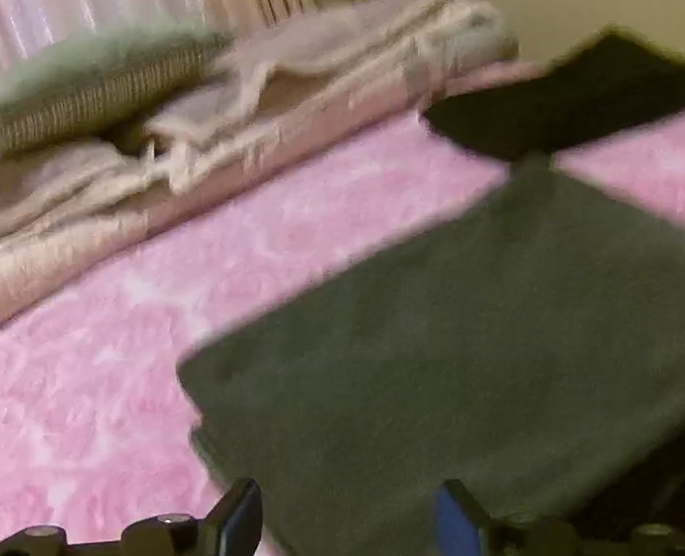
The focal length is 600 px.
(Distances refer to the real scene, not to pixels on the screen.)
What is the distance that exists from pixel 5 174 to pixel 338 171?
16.32 inches

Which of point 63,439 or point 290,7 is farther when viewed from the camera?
point 290,7

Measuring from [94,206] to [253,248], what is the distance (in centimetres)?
23.6

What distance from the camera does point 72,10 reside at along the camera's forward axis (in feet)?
4.386

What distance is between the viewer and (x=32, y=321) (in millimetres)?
606

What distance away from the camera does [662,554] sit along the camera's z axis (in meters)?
0.078

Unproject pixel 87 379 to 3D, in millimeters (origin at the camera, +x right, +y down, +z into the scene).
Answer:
(-207, 76, 450)

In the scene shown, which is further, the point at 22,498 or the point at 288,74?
the point at 288,74

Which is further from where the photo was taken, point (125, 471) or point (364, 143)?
point (364, 143)

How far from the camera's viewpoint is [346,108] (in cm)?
80.4

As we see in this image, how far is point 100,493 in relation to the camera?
0.316 m

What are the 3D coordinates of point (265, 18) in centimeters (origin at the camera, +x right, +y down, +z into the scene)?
(-22.5, -76.3, 161.8)

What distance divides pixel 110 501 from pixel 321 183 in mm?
472

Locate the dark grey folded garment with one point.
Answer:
[525, 348]

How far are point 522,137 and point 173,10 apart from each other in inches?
48.62

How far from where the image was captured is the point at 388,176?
25.87 inches

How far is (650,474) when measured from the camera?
18.2 cm

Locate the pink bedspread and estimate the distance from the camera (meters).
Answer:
(40, 397), 0.445 meters

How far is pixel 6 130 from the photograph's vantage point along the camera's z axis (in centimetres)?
62.9
